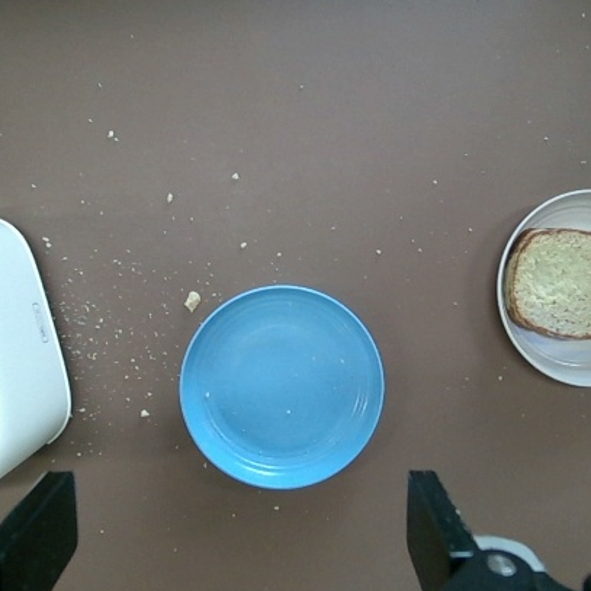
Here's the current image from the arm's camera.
Along the gripper's pointing direction, the blue plate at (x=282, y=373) lies ahead of the fingertips by 39.3 cm.
To bring the tool in line with the blue plate, nudge it right.
